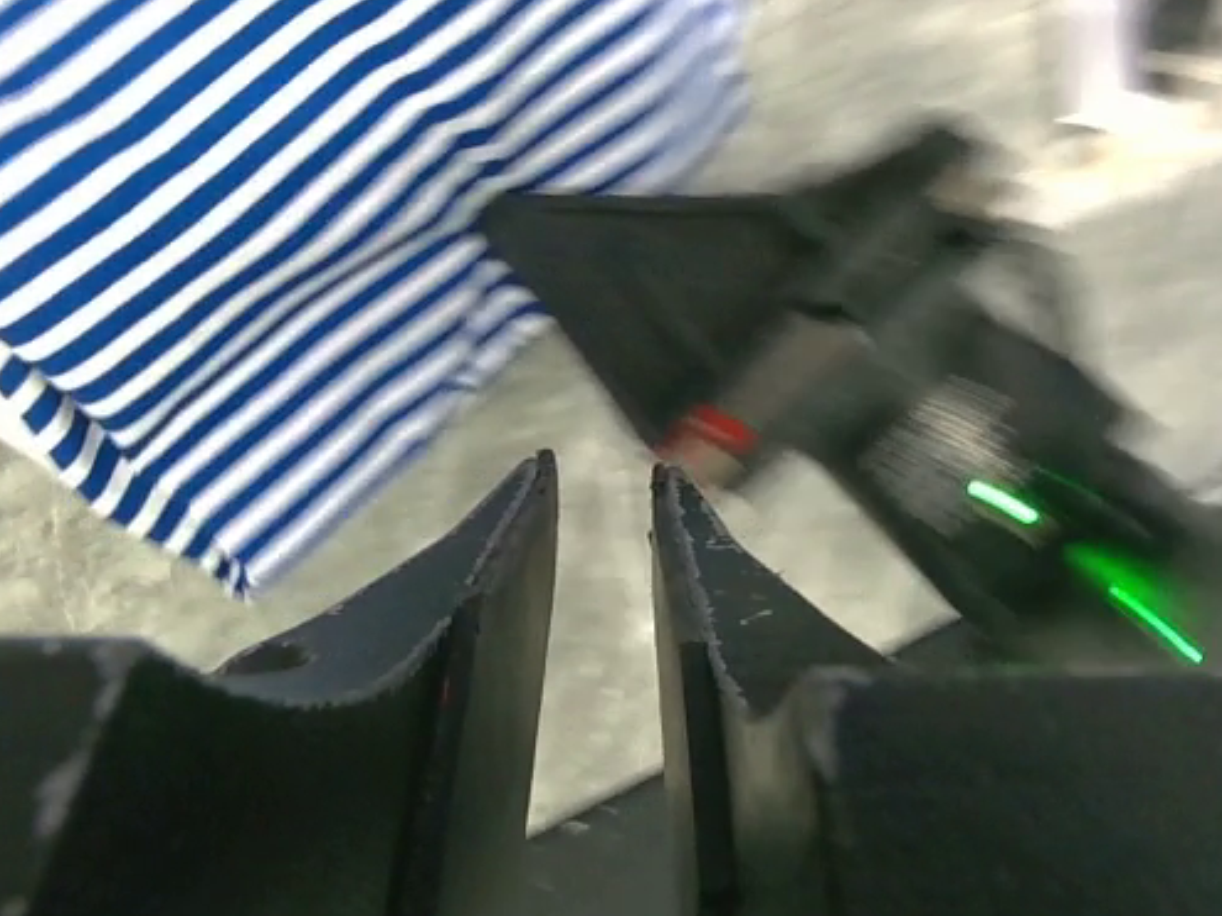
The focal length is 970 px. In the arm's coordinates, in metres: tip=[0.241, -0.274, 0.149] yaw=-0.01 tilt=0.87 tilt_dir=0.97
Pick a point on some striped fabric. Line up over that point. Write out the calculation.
Striped fabric: at (213, 38)
Going straight down, the gripper lands at: (353, 353)
Gap right in the picture ~ -0.031 m
Gap up in the picture ~ 0.076 m
Picture right, in the arm's axes = (cos(yaw), sin(yaw)) = (cos(-0.01), sin(-0.01)) = (1.000, -0.010)
Picture up, in the arm's axes = (-sin(yaw), cos(yaw)) = (0.010, 1.000)
Move = gap right * picture right + gap up * picture up = -0.031 * (1.000, -0.010) + 0.076 * (0.010, 1.000) = (-0.030, 0.076) m
Goal = tip + move = (0.241, -0.274) + (-0.030, 0.076) = (0.211, -0.198) m
Distance to move = sqrt((-0.030)**2 + 0.076**2) = 0.082 m
Lined up before the move (within 0.02 m)? 0.082 >= 0.02, so no
